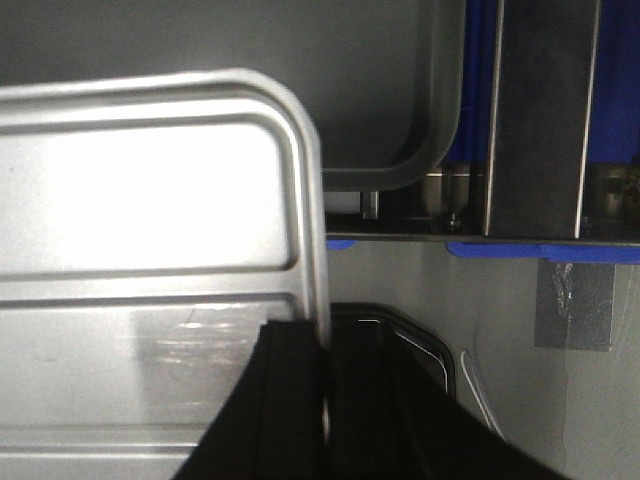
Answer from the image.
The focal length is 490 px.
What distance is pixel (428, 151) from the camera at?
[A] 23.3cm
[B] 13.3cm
A

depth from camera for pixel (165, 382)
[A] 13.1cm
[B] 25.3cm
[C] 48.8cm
A

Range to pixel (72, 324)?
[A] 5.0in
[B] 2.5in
A

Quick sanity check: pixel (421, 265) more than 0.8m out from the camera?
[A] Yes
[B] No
A

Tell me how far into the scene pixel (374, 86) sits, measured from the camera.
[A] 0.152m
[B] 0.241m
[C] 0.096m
B

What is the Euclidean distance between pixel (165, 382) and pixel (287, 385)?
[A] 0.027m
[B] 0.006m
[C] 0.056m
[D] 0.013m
C

